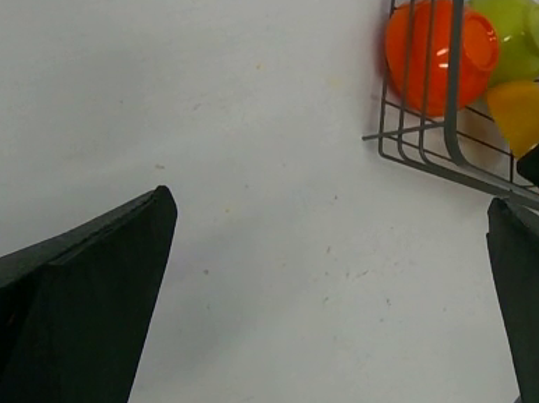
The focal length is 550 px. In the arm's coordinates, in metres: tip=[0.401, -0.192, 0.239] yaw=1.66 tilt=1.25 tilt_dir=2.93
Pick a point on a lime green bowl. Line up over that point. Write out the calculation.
Lime green bowl: at (522, 23)
Spot straight below the gripper: (85, 244)
Offset right in the image ~ 0.342 m
Offset up in the image ~ 0.224 m
Image right, in the arm's axes = (cos(yaw), sin(yaw)) = (cos(1.66), sin(1.66)) = (-0.089, 0.996)
Image up, in the arm's axes = (-sin(yaw), cos(yaw)) = (-0.996, -0.089)
Move = offset right * image right + offset up * image up = 0.342 * (-0.089, 0.996) + 0.224 * (-0.996, -0.089) = (-0.254, 0.321) m
New position = tip + move = (0.401, -0.192) + (-0.254, 0.321) = (0.147, 0.129) m
Length of the move = sqrt((-0.254)**2 + 0.321**2) = 0.409 m
Lined up before moving (within 0.02 m)? 0.409 >= 0.02, so no
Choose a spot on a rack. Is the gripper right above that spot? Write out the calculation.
Rack: at (423, 145)
Spot straight below the gripper: (85, 244)
Offset right in the image ~ 0.285 m
Offset up in the image ~ 0.108 m
Image right, in the arm's axes = (cos(yaw), sin(yaw)) = (cos(1.66), sin(1.66)) = (-0.089, 0.996)
Image up, in the arm's axes = (-sin(yaw), cos(yaw)) = (-0.996, -0.089)
Move = offset right * image right + offset up * image up = 0.285 * (-0.089, 0.996) + 0.108 * (-0.996, -0.089) = (-0.133, 0.274) m
New position = tip + move = (0.401, -0.192) + (-0.133, 0.274) = (0.268, 0.082) m
Length of the move = sqrt((-0.133)**2 + 0.274**2) = 0.305 m
Lined up (within 0.02 m)? 0.305 >= 0.02, so no
